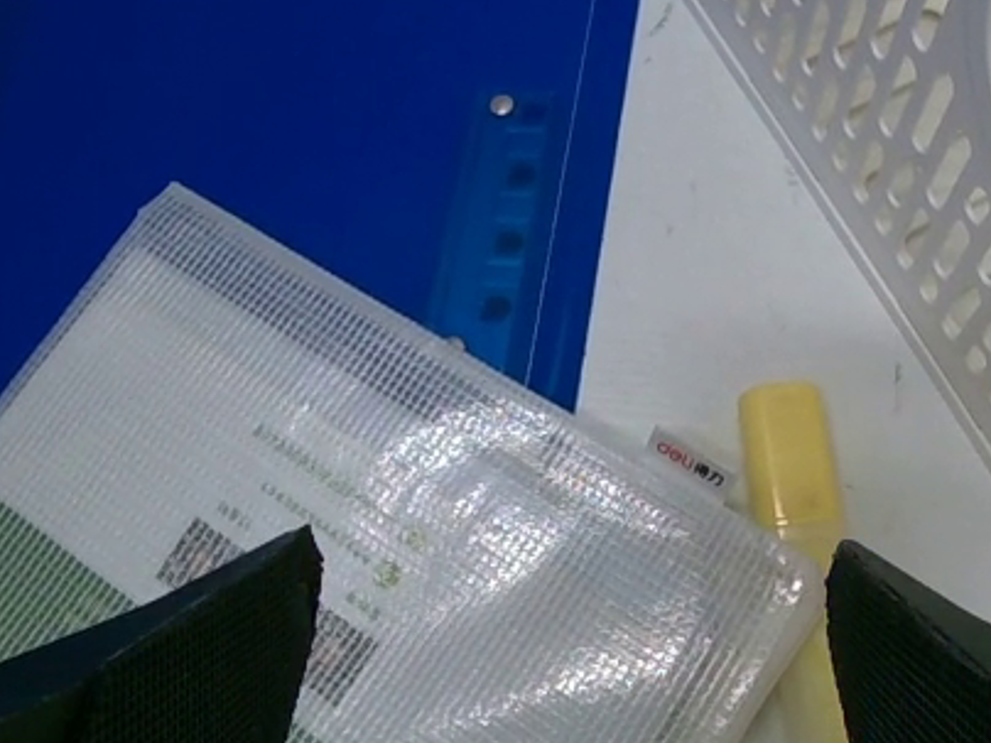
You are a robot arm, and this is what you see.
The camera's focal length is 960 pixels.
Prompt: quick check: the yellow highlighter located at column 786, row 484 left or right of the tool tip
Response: right

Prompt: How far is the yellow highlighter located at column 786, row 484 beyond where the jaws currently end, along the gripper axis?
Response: ~76mm

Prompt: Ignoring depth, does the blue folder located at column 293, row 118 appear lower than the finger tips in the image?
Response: no

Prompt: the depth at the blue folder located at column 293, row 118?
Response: ~313mm

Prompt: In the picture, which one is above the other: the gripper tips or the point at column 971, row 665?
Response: the gripper tips

